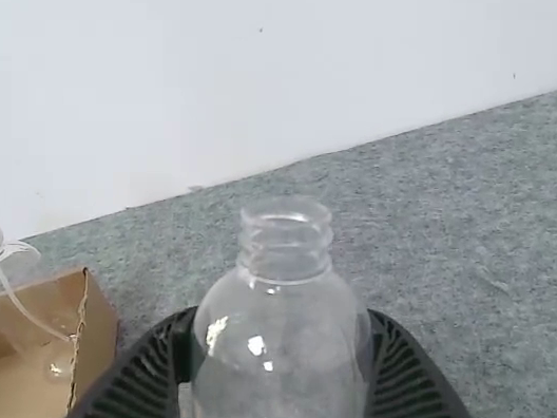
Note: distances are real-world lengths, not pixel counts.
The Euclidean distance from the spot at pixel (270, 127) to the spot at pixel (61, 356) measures 25.7 cm.
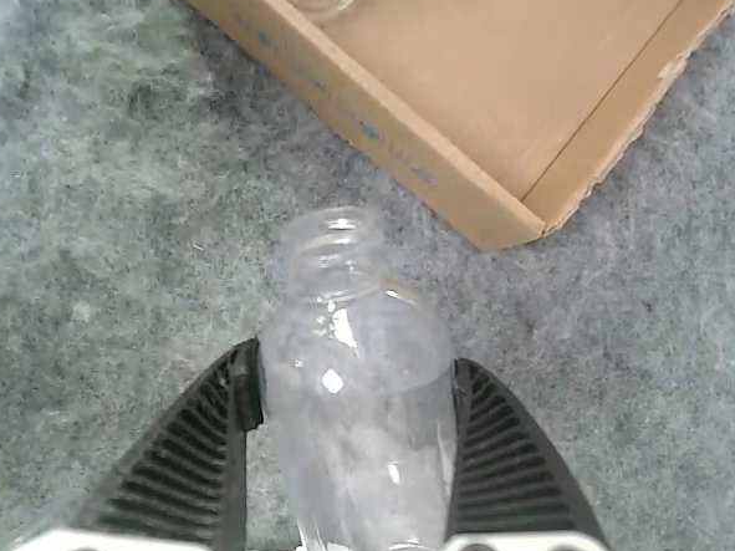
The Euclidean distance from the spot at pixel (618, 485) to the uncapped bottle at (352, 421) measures 14.4 cm.
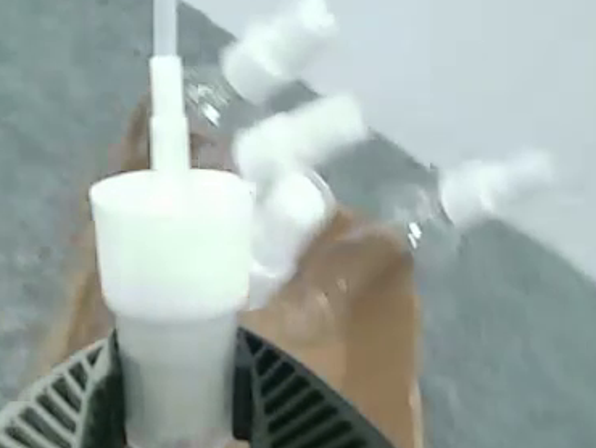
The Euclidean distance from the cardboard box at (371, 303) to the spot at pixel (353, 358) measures 3.5 cm.
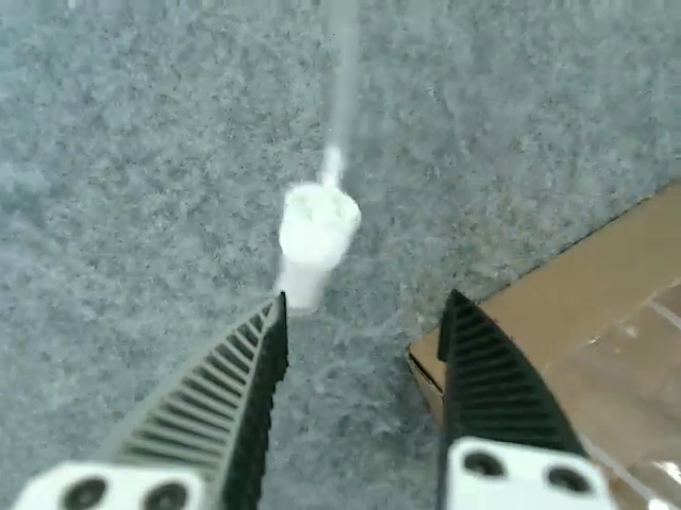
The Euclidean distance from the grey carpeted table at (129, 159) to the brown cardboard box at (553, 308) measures 15.5 cm.
